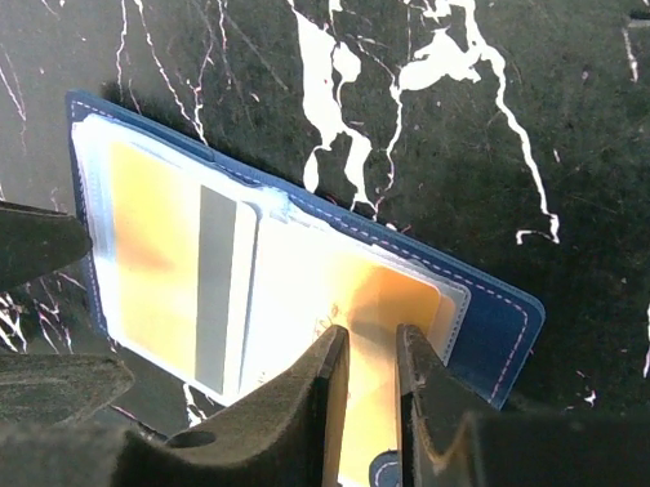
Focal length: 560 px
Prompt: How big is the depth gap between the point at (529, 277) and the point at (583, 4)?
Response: Approximately 1.1 inches.

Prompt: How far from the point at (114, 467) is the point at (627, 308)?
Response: Approximately 4.5 inches.

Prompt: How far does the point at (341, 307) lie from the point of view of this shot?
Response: Approximately 6.3 inches.

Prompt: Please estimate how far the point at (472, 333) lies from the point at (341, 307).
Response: Approximately 1.5 inches.

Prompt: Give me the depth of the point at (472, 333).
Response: Approximately 5.6 inches.

